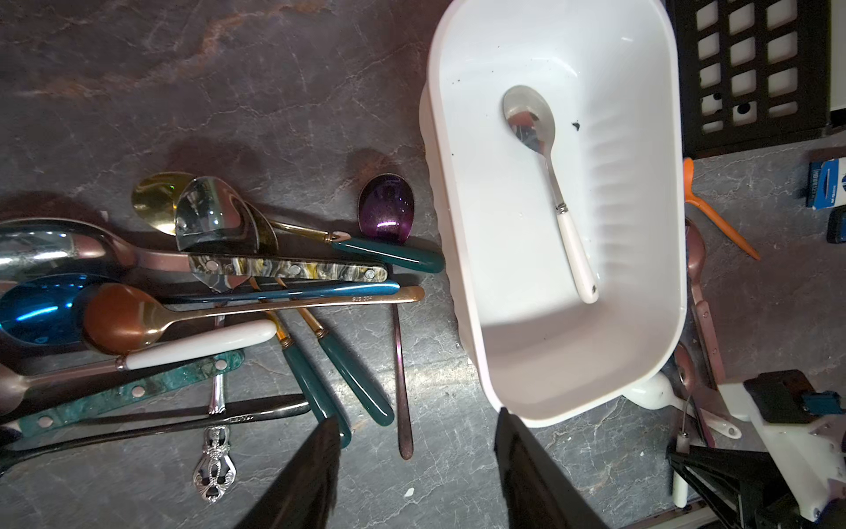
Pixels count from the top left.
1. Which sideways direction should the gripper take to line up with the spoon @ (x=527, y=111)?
right
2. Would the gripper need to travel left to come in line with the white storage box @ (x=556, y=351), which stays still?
no
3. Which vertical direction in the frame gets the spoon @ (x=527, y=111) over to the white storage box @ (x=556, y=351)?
down
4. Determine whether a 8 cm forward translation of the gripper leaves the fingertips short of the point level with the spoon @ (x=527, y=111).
yes
